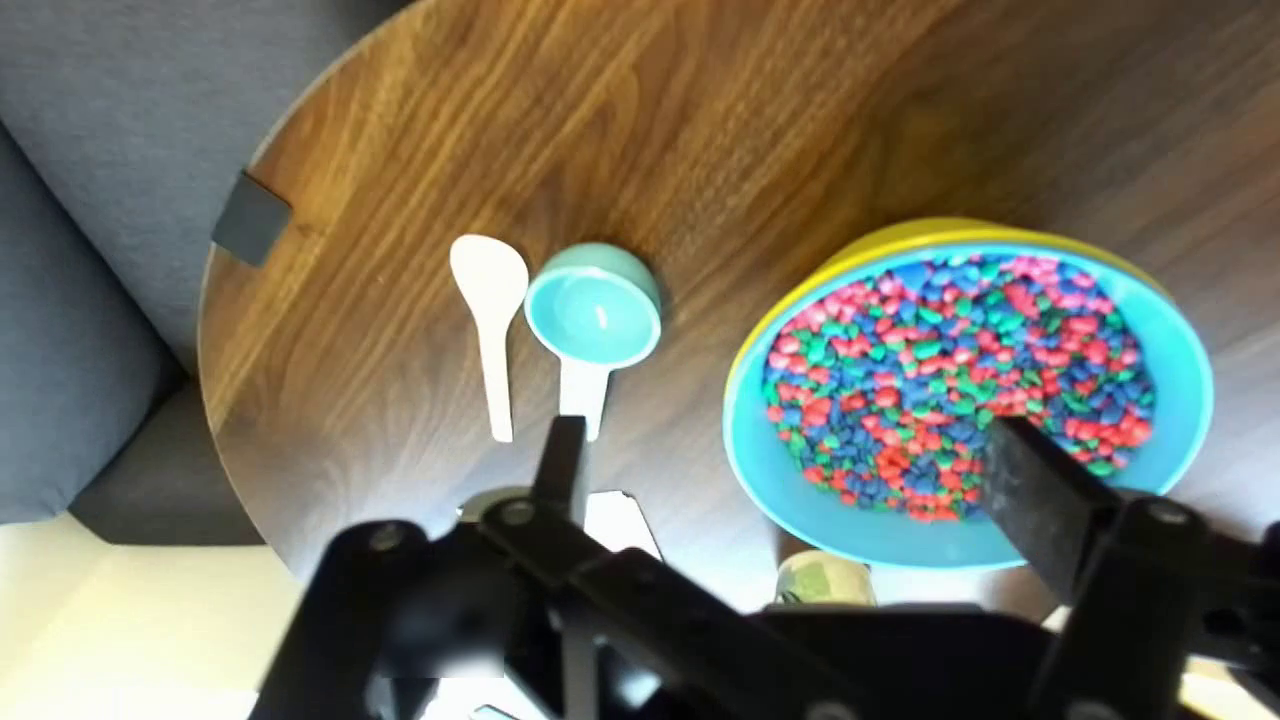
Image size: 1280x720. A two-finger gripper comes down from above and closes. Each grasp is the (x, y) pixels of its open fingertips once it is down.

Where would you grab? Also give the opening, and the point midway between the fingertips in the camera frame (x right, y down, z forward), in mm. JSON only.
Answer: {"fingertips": [[521, 304], [682, 332]], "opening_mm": 80, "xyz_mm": [-21, -22, 359]}

